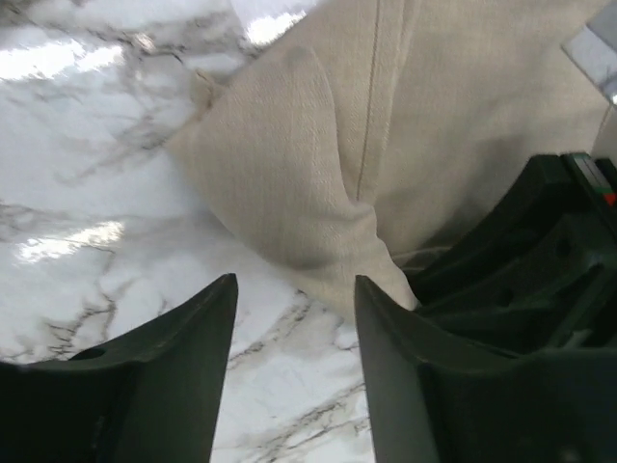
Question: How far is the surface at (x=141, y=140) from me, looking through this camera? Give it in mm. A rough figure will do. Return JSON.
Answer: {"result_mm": 159}

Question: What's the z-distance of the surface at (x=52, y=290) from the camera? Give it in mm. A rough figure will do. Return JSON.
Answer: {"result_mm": 171}

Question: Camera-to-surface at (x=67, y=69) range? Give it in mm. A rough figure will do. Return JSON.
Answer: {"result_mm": 142}

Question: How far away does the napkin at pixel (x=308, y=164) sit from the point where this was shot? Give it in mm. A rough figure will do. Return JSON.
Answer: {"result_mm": 150}

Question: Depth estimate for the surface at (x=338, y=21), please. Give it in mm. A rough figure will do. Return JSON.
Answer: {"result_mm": 157}

